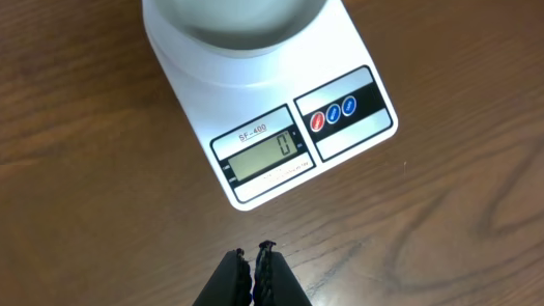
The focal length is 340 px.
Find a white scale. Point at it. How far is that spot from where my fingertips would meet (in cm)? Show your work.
Where the fingertips would meet: at (252, 272), depth ≈ 9.5 cm
White scale: at (263, 89), depth ≈ 26.0 cm
Forward = object depth - fingertip depth = 26.0 - 9.5 = 16.5 cm
Right of the fingertips ≈ 0.7 cm
Down from the fingertips ≈ -8.2 cm
Distance = √(forward² + right² + down²) = √(16.5² + 0.7² + (-8.2)²) = 18.4 cm
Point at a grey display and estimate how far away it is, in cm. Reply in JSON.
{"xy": [263, 155], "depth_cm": 26.2}
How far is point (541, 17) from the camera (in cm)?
30.5
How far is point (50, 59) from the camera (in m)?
0.275
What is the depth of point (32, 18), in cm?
27.7
